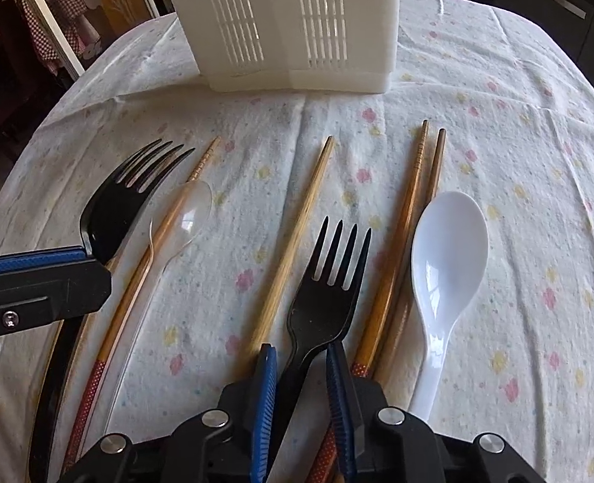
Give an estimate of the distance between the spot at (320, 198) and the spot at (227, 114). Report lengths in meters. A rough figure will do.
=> I'd say 0.10 m.
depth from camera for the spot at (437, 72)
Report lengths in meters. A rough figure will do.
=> Estimated at 0.21 m.
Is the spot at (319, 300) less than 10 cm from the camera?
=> No.
